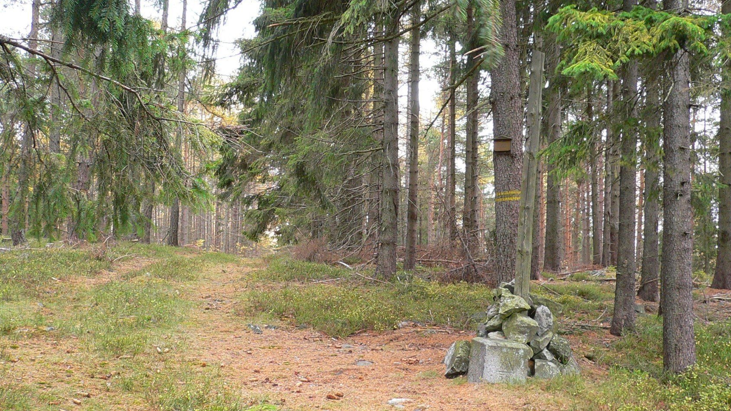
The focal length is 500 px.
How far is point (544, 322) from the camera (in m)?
6.281
